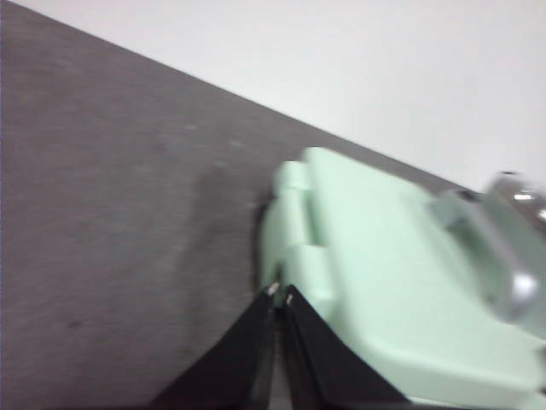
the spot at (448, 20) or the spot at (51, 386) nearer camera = The spot at (51, 386)
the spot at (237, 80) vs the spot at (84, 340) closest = The spot at (84, 340)
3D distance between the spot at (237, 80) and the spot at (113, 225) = 44cm
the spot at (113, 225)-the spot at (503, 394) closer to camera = The spot at (503, 394)
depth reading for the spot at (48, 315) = 24cm
